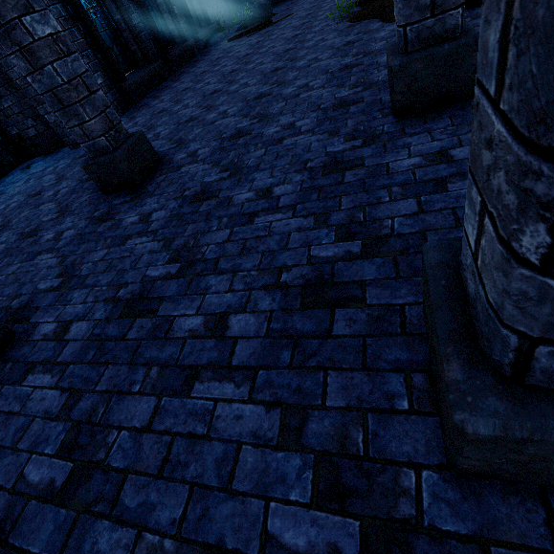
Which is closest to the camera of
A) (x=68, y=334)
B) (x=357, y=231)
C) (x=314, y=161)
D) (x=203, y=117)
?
(x=357, y=231)

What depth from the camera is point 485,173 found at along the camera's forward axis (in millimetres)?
647

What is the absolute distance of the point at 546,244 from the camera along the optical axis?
0.50 meters

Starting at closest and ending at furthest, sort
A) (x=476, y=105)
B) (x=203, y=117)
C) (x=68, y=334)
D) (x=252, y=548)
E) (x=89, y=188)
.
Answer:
(x=476, y=105) < (x=252, y=548) < (x=68, y=334) < (x=89, y=188) < (x=203, y=117)

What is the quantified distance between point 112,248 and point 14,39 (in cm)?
241

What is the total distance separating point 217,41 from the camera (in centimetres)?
1365

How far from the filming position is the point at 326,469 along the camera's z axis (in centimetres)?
125

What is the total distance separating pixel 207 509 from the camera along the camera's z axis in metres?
1.30

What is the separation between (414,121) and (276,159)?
1.42 metres

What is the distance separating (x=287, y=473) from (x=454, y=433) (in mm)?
732

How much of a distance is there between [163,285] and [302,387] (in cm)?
151

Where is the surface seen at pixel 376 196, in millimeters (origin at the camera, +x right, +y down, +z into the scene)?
(760, -615, 2335)

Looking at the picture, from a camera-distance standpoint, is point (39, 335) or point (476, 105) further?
point (39, 335)

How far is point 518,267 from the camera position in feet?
1.86

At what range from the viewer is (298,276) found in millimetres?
2044

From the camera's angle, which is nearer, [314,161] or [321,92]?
[314,161]

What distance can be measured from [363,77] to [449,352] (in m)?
4.53

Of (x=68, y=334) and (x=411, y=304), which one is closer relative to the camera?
(x=411, y=304)

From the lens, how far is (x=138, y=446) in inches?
62.9

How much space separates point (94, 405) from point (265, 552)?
133 cm

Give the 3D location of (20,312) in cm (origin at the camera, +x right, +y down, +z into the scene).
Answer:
(-250, 34, 298)

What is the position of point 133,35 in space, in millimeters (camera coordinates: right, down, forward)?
(-4483, -7536, 9455)

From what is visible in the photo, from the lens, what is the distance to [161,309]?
229cm
